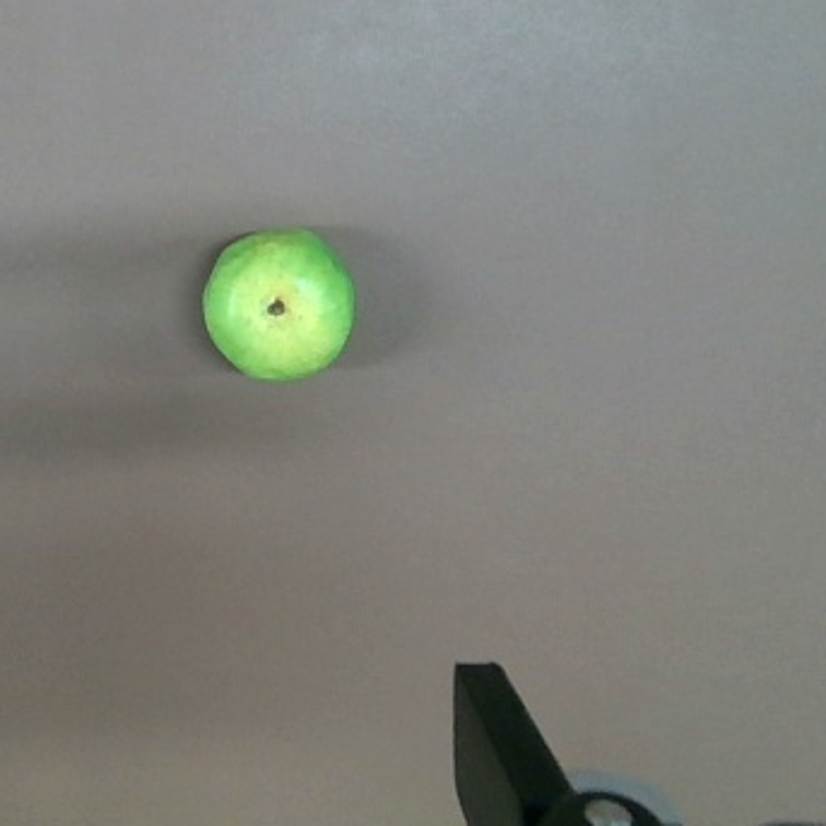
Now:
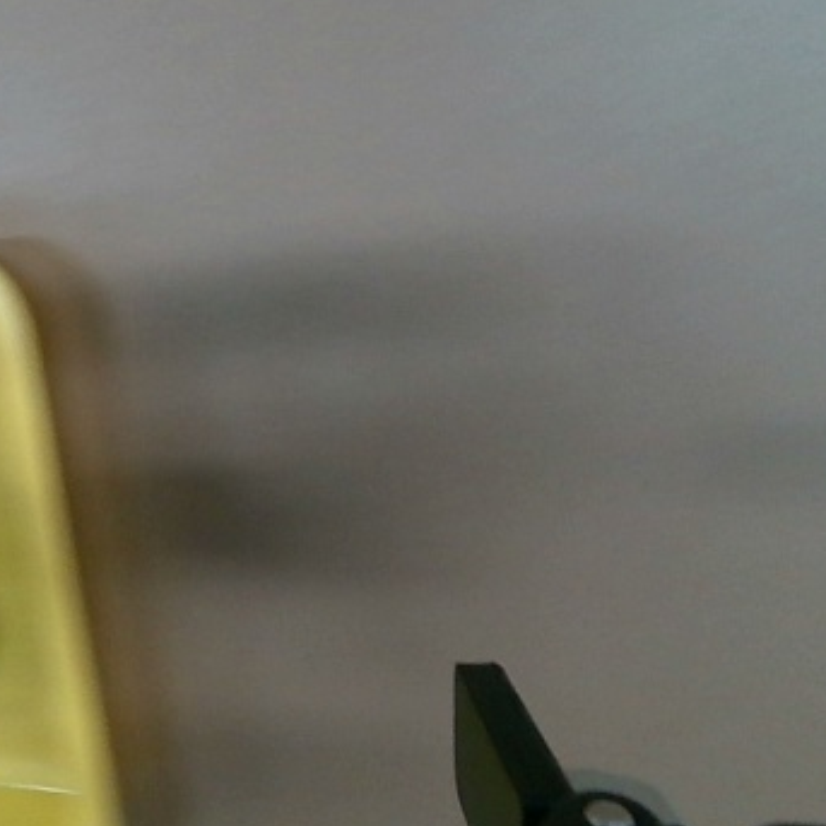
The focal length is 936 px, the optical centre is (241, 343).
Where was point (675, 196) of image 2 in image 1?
[9, 207]
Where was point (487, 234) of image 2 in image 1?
out of view
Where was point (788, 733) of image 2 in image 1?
[73, 499]
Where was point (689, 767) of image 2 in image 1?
[27, 521]
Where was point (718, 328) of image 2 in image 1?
[32, 279]
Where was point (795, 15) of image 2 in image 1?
[62, 120]
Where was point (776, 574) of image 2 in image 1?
[64, 413]
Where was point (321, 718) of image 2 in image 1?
out of view
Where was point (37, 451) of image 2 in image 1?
out of view
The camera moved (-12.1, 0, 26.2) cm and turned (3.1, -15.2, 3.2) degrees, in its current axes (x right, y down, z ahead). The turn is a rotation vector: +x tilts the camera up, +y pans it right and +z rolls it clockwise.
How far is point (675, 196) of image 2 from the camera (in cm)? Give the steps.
In image 1: (9, 207)
Lens distortion: small
With the camera's turn undone = (9, 207) rotated by (-3.1, 15.2, -3.2) degrees = (257, 268)
Parallax in x = 257 − 675 = -418 px
Pixels from centre = 257 − 241 = 16 px
Depth = (focal length × move right − pixels from centre × move ahead) ÷ parallax = (936 × (-12.1) − 16 × 26.2) ÷ (-418) = (-11325.6 − 419.2) ÷ (-418) = -11744.8 ÷ (-418) = 28.1 cm
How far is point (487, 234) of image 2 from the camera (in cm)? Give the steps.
In image 1: out of view, so can't triangulate
Estimated depth ≈ 29.7 cm
